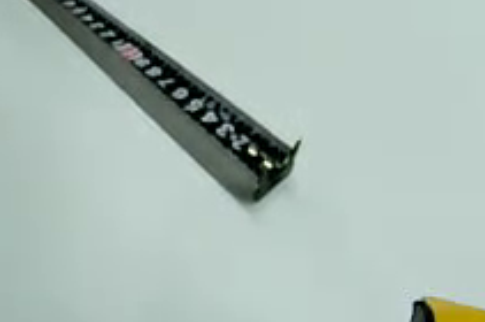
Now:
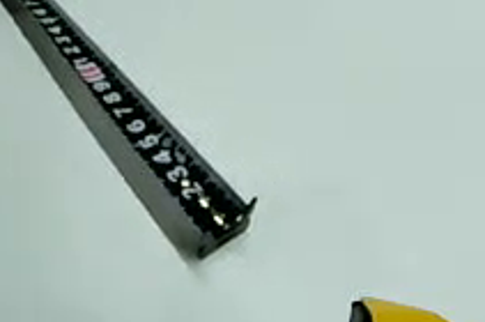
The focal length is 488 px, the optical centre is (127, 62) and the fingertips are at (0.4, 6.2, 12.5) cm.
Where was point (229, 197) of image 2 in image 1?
[274, 144]
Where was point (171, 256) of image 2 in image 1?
[227, 203]
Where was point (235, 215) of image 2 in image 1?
[282, 158]
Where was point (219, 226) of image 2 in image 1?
[270, 169]
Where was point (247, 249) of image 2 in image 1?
[293, 189]
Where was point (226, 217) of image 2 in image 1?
[274, 161]
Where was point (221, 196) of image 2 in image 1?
[267, 144]
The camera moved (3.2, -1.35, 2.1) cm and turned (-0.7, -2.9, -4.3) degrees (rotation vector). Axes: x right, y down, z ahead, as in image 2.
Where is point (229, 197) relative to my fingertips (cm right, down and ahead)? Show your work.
Same point in image 1: (274, 144)
Lens distortion: small
Without the rotation = (274, 144) rotated by (0.7, 2.9, 4.3) degrees = (295, 151)
Disparity in x = 295 - 229 = 66 px
Pixels from centre = 295 - 127 = 168 px
Depth = (focal length * move right - pixels from centre * move ahead) / disparity = (488 * 3.2 - 168 * 2.1) / 66 = (1561.6 - 352.8) / 66 = 1208.8 / 66 = 18.3 cm
Right of the camera ~ 4.0 cm
Down from the camera ~ 5.3 cm
Offset = (right, down, depth) - fingertips = (4.0, 5.3, 18.3) - (0.4, 6.2, 12.5) = (3.6, -0.9, 5.8) cm
Would closing now pinch that exact spot? no
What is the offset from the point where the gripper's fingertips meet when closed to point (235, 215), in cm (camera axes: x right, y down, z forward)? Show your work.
Same point in image 1: (282, 158)
Lens distortion: noticeable, but triangulation still works here
Without the rotation = (282, 158) rotated by (0.7, 2.9, 4.3) degrees = (302, 166)
Disparity in x = 302 - 235 = 67 px
Pixels from centre = 302 - 127 = 175 px
Depth = (focal length * move right - pixels from centre * move ahead) / disparity = (488 * 3.2 - 175 * 2.1) / 67 = (1561.6 - 367.5) / 67 = 1194.1 / 67 = 17.8 cm
Right of the camera ~ 4.1 cm
Down from the camera ~ 5.8 cm
Offset = (right, down, depth) - fingertips = (4.1, 5.8, 17.8) - (0.4, 6.2, 12.5) = (3.7, -0.4, 5.3) cm
Would closing now pinch that exact spot? no
